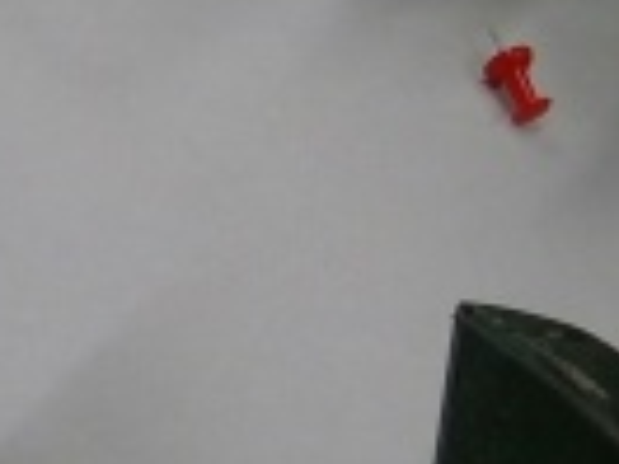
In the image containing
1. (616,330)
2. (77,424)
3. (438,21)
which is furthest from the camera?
(438,21)

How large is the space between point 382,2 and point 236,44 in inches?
1.54

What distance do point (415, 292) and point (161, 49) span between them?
0.063 metres

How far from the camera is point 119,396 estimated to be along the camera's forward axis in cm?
14.3

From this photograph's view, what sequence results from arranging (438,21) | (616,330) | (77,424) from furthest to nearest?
1. (438,21)
2. (616,330)
3. (77,424)

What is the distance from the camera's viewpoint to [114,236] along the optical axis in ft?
0.527

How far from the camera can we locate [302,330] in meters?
0.164

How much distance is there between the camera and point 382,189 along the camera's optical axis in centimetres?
19.1

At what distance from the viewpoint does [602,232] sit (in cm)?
20.8

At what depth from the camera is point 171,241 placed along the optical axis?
0.164m

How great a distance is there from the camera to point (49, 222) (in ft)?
0.513

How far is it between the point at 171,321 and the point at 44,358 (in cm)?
2.2

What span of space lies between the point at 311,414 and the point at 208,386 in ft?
0.054

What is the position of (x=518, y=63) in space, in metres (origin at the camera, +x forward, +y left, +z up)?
(0.217, -0.038, 0.031)

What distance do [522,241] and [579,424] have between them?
4.48 inches

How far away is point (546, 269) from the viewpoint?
19.6 centimetres

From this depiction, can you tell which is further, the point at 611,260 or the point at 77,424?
the point at 611,260

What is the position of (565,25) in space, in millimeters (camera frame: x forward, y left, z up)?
(245, -52, 43)

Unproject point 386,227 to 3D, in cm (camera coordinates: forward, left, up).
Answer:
(18.6, -1.2, 0.0)

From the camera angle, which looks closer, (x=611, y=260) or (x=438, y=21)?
(x=611, y=260)

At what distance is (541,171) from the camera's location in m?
0.212

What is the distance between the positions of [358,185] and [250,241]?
27mm
